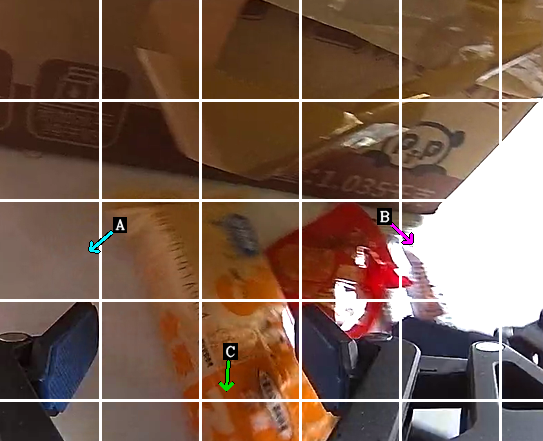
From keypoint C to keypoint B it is 15.3 cm.
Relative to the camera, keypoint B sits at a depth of 27.7 cm.
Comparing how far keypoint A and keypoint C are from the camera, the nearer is keypoint C.
